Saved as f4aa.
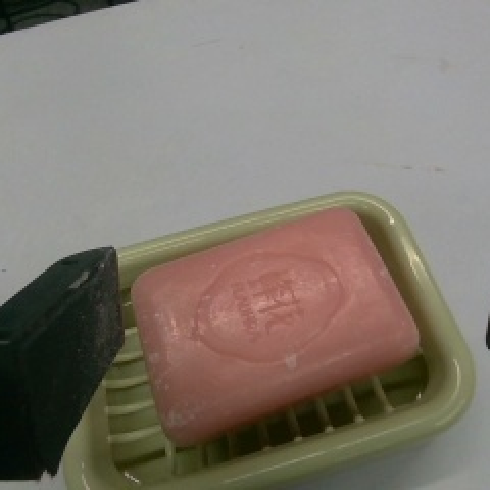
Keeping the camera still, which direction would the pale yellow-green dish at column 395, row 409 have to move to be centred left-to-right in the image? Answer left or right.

left

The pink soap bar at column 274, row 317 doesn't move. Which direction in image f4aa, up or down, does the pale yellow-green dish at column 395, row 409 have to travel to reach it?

up

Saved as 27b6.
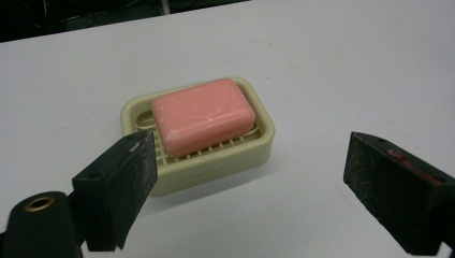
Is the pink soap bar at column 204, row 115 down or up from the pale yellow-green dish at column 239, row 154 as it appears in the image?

up

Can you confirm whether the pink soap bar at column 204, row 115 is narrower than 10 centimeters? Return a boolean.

True

